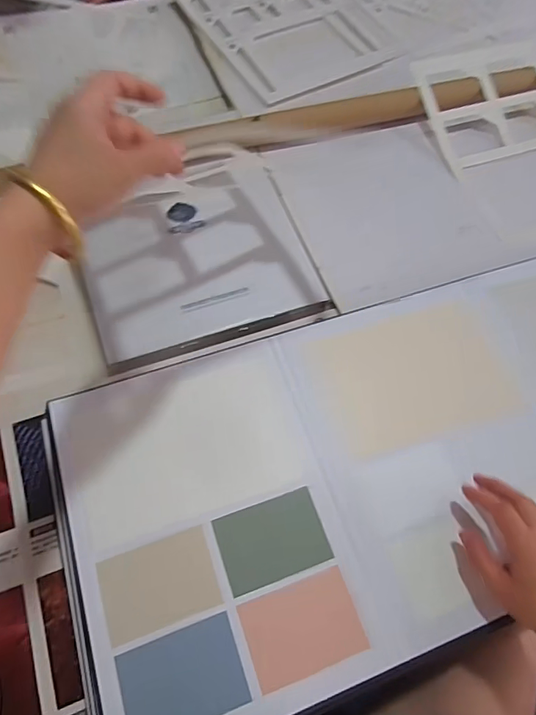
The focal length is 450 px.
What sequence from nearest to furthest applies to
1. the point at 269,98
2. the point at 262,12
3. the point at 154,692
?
the point at 154,692
the point at 269,98
the point at 262,12

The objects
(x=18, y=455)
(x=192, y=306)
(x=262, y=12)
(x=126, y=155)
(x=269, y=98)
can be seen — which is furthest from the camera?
(x=262, y=12)

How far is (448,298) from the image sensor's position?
0.604m

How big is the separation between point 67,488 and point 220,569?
0.611ft

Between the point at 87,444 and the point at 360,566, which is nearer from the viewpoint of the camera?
the point at 360,566

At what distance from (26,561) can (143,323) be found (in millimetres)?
308

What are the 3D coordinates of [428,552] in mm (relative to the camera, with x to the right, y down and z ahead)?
(171, 209, 452)

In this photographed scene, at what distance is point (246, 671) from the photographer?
397mm

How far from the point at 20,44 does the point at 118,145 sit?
73.9 centimetres

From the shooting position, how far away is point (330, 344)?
0.574 meters

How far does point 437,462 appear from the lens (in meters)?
0.495

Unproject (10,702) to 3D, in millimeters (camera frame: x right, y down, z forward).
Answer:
(-245, 329, 411)

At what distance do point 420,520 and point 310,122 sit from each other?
625mm

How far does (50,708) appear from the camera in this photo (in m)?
0.412

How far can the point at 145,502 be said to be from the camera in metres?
0.472

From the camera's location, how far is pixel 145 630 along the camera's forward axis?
41.7cm

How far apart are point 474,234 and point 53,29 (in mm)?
831

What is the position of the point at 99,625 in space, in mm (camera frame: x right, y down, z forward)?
(-162, 259, 417)

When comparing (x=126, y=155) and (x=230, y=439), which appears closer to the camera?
(x=126, y=155)

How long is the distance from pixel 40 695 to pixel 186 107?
0.886m

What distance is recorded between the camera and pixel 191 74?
858mm

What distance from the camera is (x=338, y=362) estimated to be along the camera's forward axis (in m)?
0.564

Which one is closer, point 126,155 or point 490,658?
point 126,155
